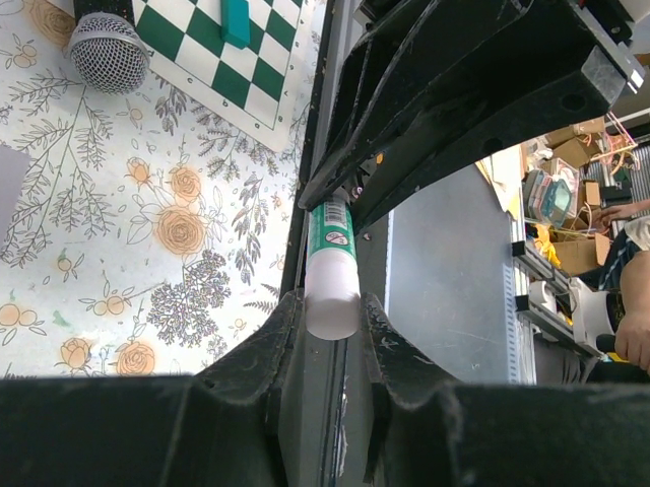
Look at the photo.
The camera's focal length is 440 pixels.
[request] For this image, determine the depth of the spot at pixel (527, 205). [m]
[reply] 2.778 metres.
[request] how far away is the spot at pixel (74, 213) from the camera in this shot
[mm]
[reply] 300 millimetres.
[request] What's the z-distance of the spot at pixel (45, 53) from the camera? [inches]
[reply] 12.2 inches.
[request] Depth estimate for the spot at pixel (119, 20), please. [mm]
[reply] 307 millimetres.
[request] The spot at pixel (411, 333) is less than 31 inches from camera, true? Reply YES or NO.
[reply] YES.
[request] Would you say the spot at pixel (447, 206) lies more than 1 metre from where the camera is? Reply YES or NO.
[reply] NO.
